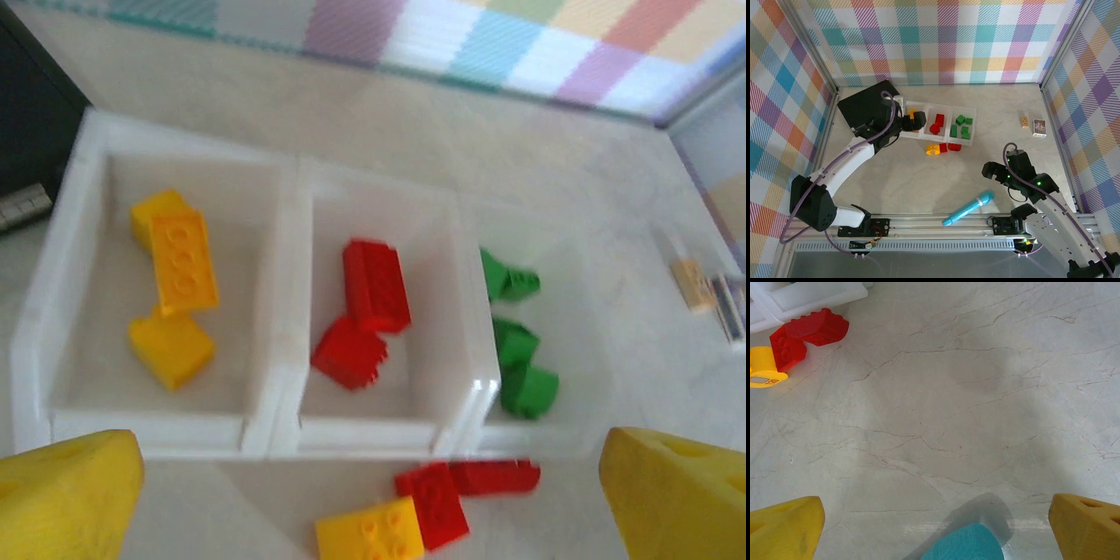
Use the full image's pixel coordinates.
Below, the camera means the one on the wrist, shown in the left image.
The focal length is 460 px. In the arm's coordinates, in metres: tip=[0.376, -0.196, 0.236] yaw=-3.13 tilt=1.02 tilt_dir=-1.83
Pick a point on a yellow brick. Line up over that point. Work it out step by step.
Yellow brick: at (369, 534)
Spot straight below the gripper: (221, 509)
Gap right in the picture ≈ 0.075 m
Gap up in the picture ≈ -0.013 m
Picture right, in the arm's axes = (cos(yaw), sin(yaw)) = (cos(-3.13), sin(-3.13)) = (-1.000, -0.012)
Picture up, in the arm's axes = (-sin(yaw), cos(yaw)) = (0.012, -1.000)
Move = gap right × picture right + gap up × picture up = 0.075 × (-1.000, -0.012) + (-0.013) × (0.012, -1.000) = (-0.075, 0.012) m
Target = tip + move = (0.376, -0.196) + (-0.075, 0.012) = (0.301, -0.184) m
Length of the move = √((-0.075)² + 0.012²) = 0.076 m
Lined up before the move (within 0.02 m)? 0.076 ≥ 0.02, so no
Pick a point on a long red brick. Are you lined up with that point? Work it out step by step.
Long red brick: at (496, 476)
Spot straight below the gripper: (221, 509)
Gap right in the picture ≈ 0.171 m
Gap up in the picture ≈ 0.020 m
Picture right, in the arm's axes = (cos(yaw), sin(yaw)) = (cos(-3.13), sin(-3.13)) = (-1.000, -0.012)
Picture up, in the arm's axes = (-sin(yaw), cos(yaw)) = (0.012, -1.000)
Move = gap right × picture right + gap up × picture up = 0.171 × (-1.000, -0.012) + 0.020 × (0.012, -1.000) = (-0.171, -0.022) m
Target = tip + move = (0.376, -0.196) + (-0.171, -0.022) = (0.205, -0.218) m
Length of the move = √((-0.171)² + (-0.022)²) = 0.172 m
Lined up (within 0.02 m)? 0.172 ≥ 0.02, so no
